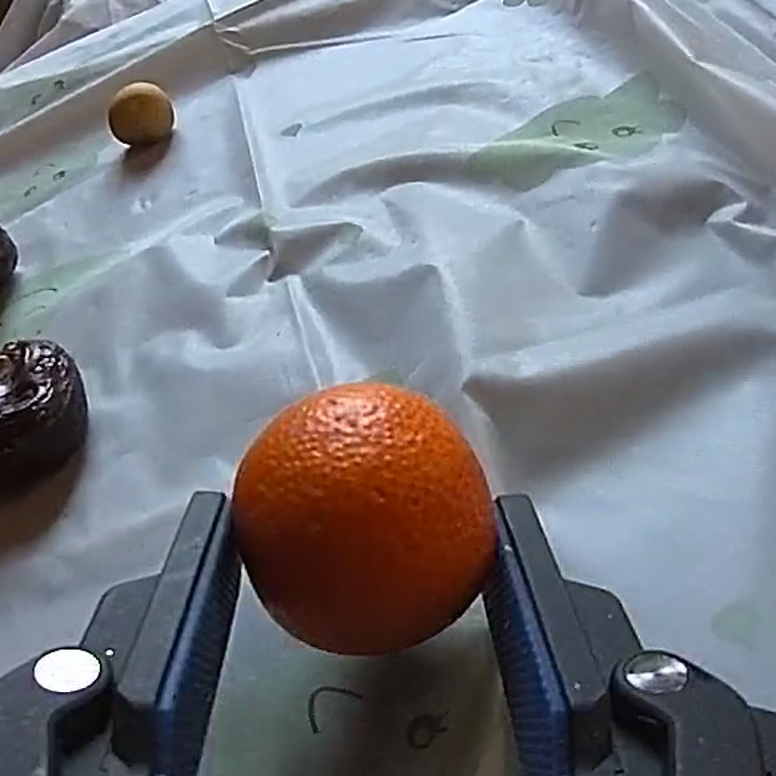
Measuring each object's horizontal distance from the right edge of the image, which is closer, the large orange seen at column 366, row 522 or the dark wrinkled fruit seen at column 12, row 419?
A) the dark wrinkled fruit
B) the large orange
B
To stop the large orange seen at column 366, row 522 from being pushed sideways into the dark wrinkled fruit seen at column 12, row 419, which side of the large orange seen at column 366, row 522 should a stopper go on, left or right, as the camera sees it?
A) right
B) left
B
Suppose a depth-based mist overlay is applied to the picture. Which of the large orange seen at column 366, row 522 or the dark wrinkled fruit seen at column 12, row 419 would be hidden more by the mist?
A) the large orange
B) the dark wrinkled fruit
B
